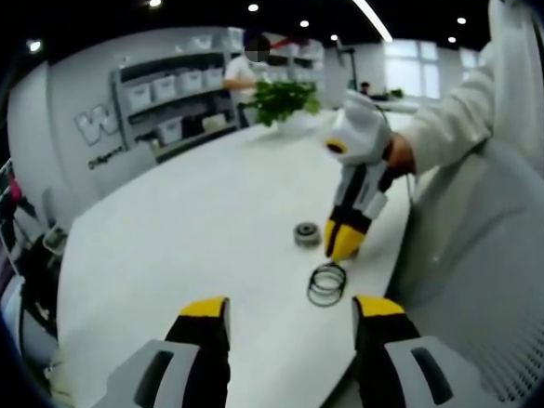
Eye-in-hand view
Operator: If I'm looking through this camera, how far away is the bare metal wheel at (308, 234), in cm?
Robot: 28.6 cm
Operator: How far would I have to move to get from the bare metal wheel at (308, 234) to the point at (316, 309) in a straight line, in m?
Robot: 0.116 m
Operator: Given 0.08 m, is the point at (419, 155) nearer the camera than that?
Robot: no
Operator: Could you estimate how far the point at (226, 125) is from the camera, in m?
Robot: 2.473 m
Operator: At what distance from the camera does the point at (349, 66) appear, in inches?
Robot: 150.9 in
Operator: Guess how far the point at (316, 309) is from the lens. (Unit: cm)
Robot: 19.8 cm
